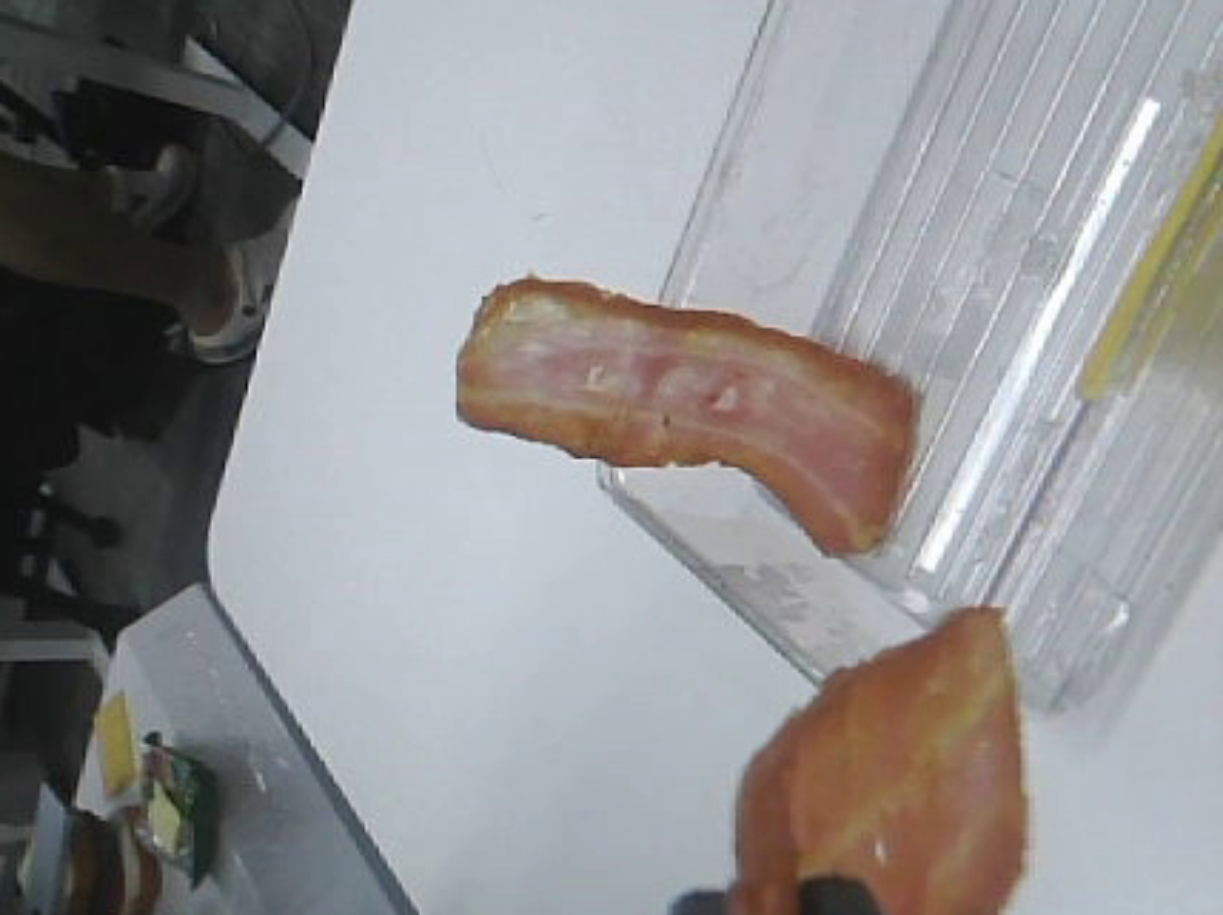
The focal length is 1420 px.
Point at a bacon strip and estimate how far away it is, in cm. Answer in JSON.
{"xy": [588, 371], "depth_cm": 35.2}
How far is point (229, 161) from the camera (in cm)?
196.7
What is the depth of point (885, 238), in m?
0.368
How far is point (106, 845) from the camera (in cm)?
123.0
